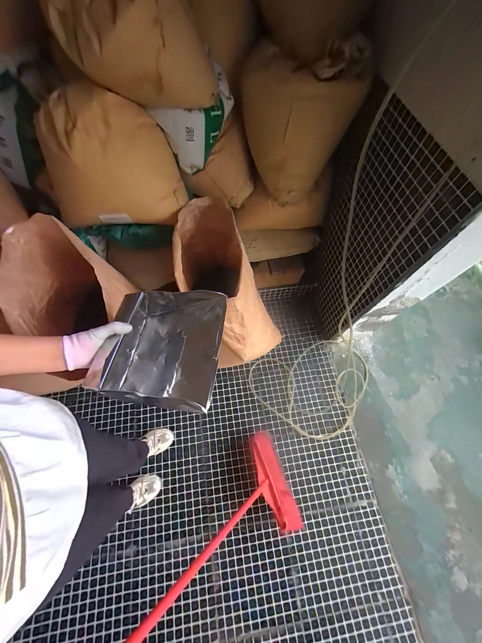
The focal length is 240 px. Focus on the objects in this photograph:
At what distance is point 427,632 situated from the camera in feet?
2.811

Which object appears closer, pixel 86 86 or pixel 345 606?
pixel 86 86

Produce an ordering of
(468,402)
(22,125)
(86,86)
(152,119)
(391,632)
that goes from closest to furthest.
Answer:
1. (86,86)
2. (152,119)
3. (22,125)
4. (391,632)
5. (468,402)

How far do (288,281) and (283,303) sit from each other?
0.494ft

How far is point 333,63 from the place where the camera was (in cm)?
63.1

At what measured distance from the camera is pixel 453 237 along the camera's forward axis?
57.2cm

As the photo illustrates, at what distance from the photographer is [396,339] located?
50.36 inches

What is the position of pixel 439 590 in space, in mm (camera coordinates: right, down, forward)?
(730, 988, 867)

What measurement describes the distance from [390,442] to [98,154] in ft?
5.157

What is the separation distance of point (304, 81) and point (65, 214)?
963mm

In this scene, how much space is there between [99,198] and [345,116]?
85.0 centimetres

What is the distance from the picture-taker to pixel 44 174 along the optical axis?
0.827m

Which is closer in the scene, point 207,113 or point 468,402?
point 207,113

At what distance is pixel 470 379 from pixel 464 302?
46.9cm

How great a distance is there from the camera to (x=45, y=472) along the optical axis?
1.095ft

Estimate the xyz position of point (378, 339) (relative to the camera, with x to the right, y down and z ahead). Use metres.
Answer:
(0.738, 0.097, 1.264)

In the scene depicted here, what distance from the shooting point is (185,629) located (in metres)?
0.819

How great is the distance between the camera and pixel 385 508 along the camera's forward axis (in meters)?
0.980

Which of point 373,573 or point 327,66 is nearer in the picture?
point 327,66

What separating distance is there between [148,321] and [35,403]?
0.866 ft

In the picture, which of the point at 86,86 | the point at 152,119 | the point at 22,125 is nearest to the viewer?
the point at 86,86

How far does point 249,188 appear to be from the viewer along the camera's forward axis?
3.021 feet

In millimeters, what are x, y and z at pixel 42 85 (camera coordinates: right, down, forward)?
(-615, -729, 729)
